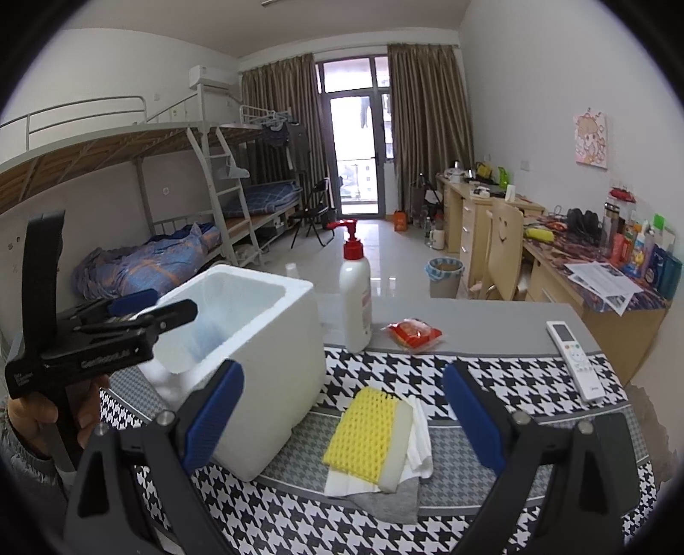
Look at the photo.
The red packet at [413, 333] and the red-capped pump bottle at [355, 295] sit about 12 cm from each other.
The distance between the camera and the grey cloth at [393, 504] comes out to 18 cm.
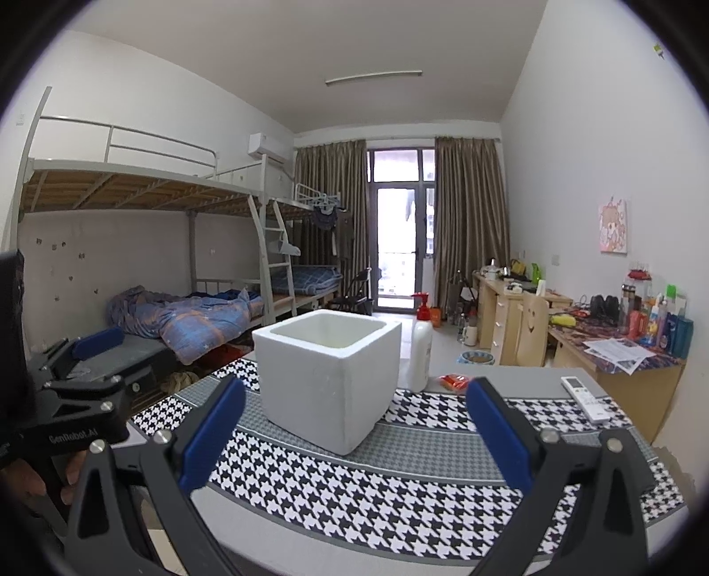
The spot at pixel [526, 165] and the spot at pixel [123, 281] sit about 424 cm from each other.
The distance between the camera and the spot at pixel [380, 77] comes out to 232 cm.
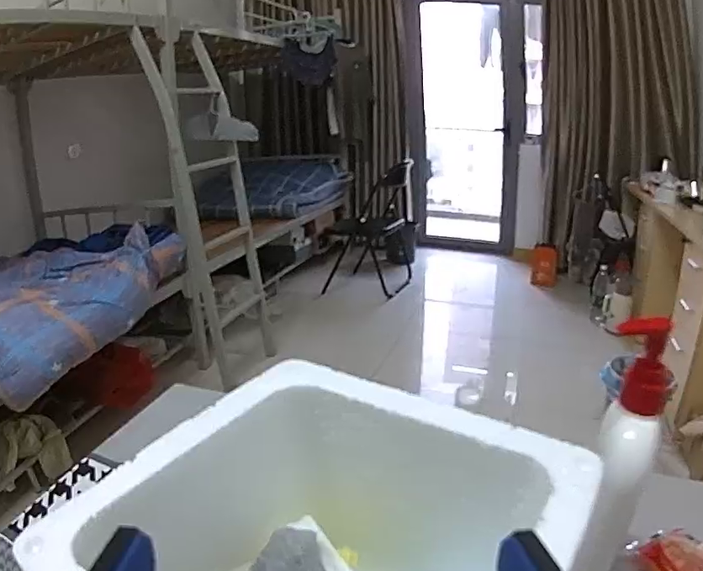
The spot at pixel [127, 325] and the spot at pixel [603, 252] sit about 259 cm from each other.
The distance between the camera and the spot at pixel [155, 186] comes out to 318 cm.
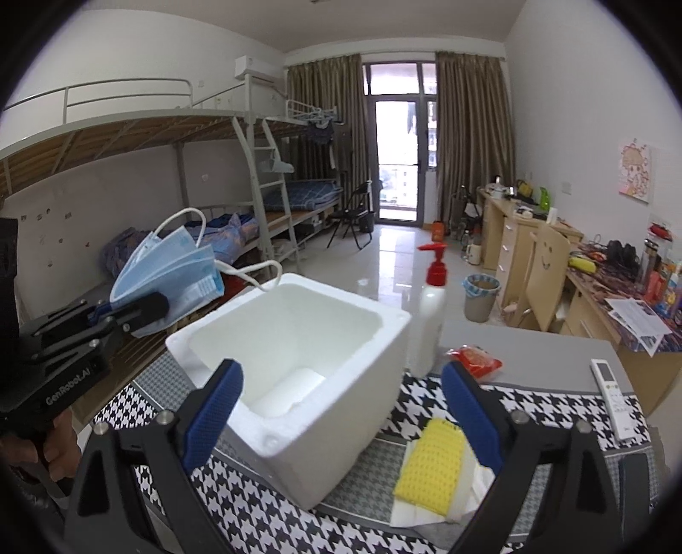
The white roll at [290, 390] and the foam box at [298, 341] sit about 7 cm from each other.
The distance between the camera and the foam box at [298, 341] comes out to 35 cm.
